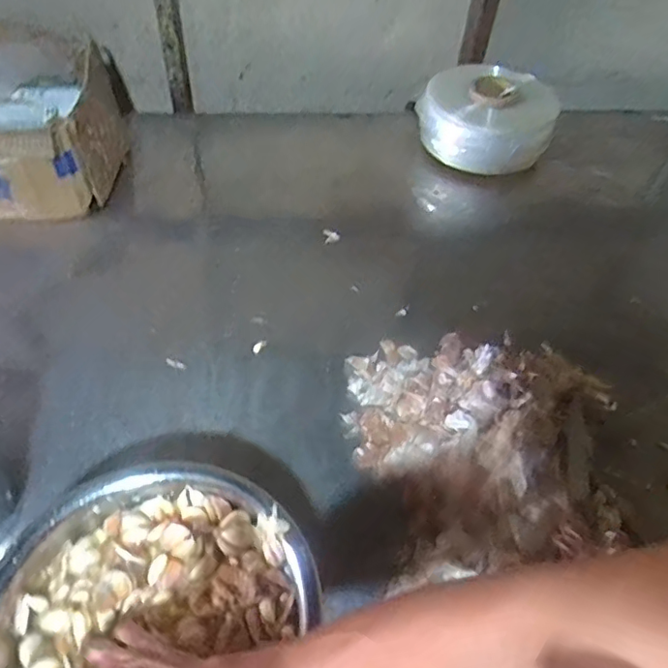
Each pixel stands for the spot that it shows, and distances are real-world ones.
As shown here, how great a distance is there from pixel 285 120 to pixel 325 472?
2.700 feet

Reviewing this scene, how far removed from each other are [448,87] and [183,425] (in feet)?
2.537

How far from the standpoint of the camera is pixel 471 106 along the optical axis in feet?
3.437

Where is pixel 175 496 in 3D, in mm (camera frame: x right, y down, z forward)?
(-162, 167, 563)

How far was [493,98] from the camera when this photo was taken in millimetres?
1058

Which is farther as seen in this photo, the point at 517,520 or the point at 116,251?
the point at 116,251

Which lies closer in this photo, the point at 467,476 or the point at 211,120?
the point at 467,476

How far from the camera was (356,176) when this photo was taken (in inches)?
48.87

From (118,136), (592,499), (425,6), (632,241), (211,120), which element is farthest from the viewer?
(632,241)

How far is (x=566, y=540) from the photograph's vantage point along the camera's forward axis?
58.1 cm

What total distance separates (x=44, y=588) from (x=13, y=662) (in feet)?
0.206

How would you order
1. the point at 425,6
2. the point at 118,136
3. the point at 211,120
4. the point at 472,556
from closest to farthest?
the point at 472,556
the point at 118,136
the point at 425,6
the point at 211,120

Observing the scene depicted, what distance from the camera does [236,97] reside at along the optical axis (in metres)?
1.206

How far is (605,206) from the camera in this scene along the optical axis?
1.255 metres

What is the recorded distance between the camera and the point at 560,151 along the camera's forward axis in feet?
4.263

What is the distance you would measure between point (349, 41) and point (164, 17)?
426 millimetres

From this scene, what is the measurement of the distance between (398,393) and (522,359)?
17.1cm

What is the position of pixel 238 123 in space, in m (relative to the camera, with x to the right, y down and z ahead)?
(-0.209, -0.459, 1.248)

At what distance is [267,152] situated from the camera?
1.279 m

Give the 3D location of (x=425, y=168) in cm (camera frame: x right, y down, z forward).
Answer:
(18.0, -32.3, 111.9)

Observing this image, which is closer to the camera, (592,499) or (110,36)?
(592,499)

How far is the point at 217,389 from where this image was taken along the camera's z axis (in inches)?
29.32

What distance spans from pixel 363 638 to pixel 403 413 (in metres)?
0.365
